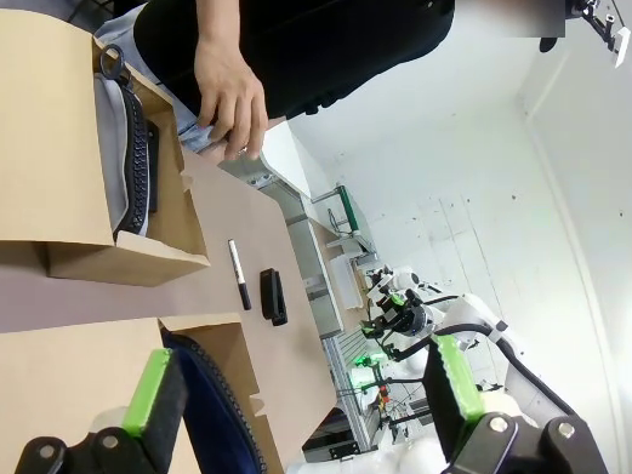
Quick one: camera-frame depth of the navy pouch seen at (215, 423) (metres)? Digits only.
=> 0.39
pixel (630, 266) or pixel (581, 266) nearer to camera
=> pixel (630, 266)
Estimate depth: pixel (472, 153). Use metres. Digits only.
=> 3.34
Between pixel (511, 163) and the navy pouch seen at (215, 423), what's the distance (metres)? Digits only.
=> 3.41
